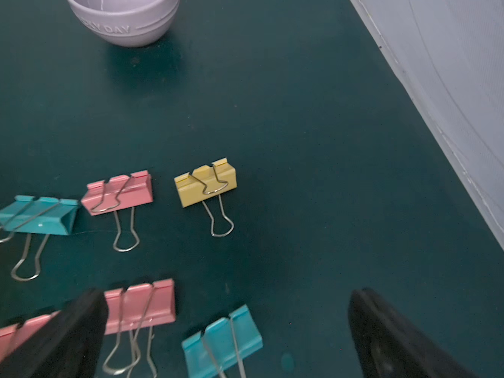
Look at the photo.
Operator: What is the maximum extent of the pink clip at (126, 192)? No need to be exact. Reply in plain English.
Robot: At its longest, the pink clip at (126, 192) measures roughly 6 centimeters.
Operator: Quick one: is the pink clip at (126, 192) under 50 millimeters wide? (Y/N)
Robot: Y
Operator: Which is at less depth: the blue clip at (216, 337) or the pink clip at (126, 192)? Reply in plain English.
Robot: The nearer to the camera, of the blue clip at (216, 337) and the pink clip at (126, 192), is the blue clip.
